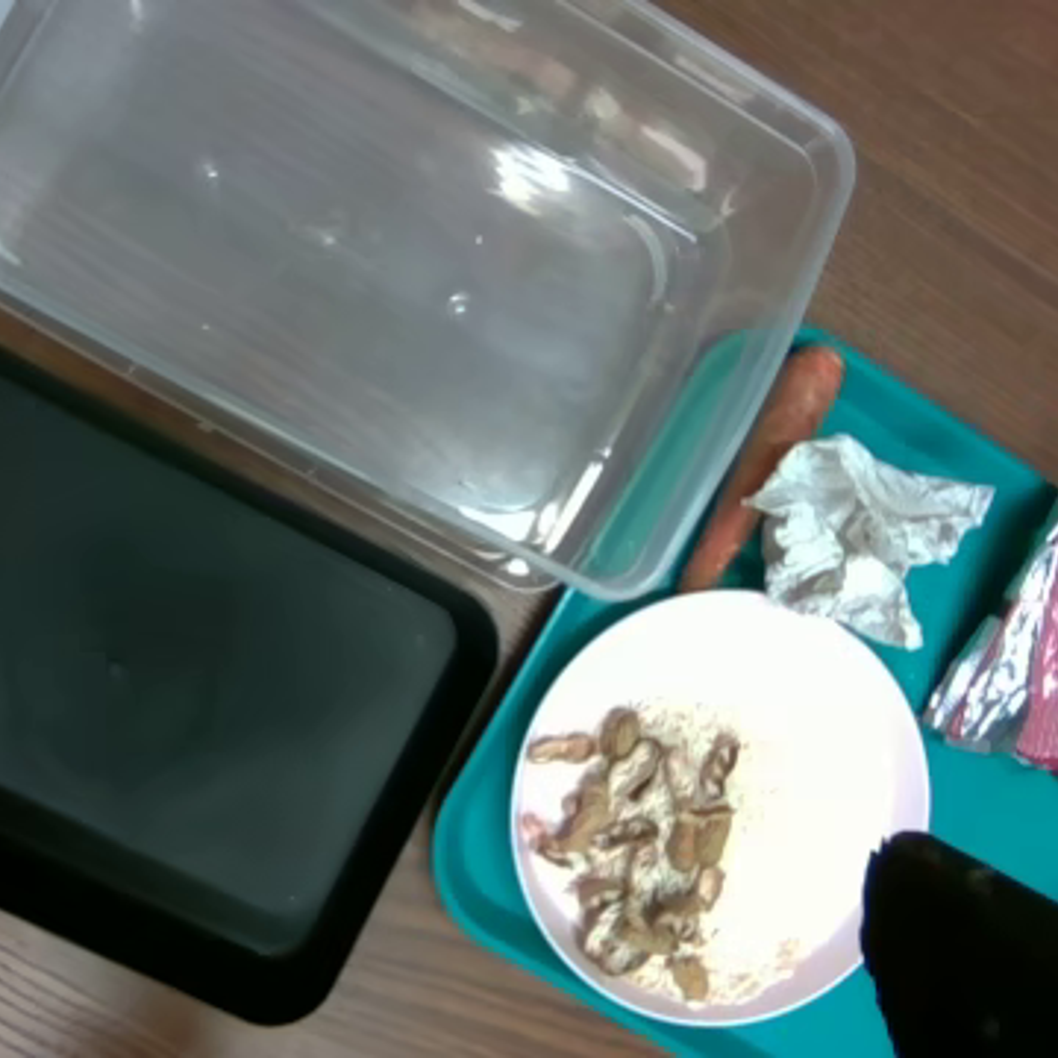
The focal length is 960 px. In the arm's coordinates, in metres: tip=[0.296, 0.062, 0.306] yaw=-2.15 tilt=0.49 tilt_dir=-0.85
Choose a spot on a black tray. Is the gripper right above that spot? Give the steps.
Black tray: pixel (48, 645)
Going straight down, the gripper lands at: (305, 622)
Offset right in the image ~ -0.105 m
Offset up in the image ~ -0.010 m
Image right, in the arm's axes = (cos(yaw), sin(yaw)) = (cos(-2.15), sin(-2.15)) = (-0.547, -0.837)
Image up, in the arm's axes = (-sin(yaw), cos(yaw)) = (0.837, -0.547)
Move = offset right * image right + offset up * image up = -0.105 * (-0.547, -0.837) + (-0.010) * (0.837, -0.547) = (0.049, 0.093) m
Goal = tip + move = (0.296, 0.062) + (0.049, 0.093) = (0.345, 0.155) m
Distance to move = sqrt(0.049**2 + 0.093**2) = 0.105 m
Lined up (within 0.02 m)? 0.105 >= 0.02, so no
